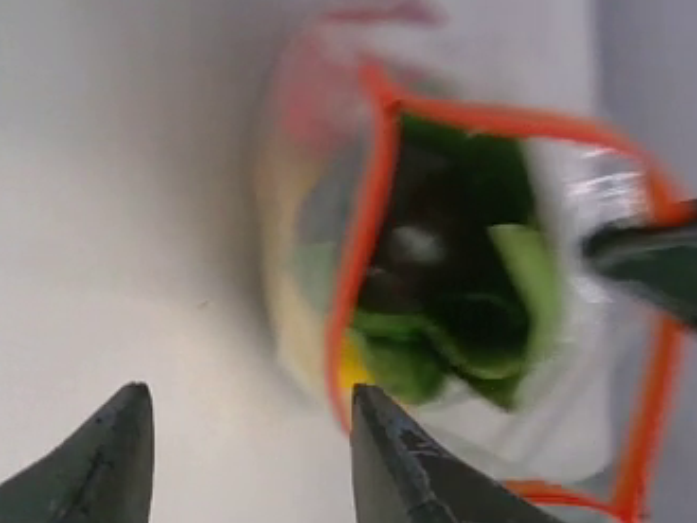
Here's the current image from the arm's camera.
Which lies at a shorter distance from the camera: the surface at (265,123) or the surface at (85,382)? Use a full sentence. Between the surface at (265,123) and the surface at (85,382), the lens is nearest to the surface at (85,382).
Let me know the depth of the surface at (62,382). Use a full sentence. The z-distance from the camera to the surface at (62,382) is 30.9 cm.
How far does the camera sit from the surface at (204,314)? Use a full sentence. The picture puts the surface at (204,314) at a depth of 36.8 cm.
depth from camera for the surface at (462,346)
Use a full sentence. The range from the camera to the surface at (462,346) is 30.1 cm.
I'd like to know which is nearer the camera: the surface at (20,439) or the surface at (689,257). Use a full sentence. The surface at (20,439) and the surface at (689,257) differ in depth, and the closer of them is the surface at (689,257).
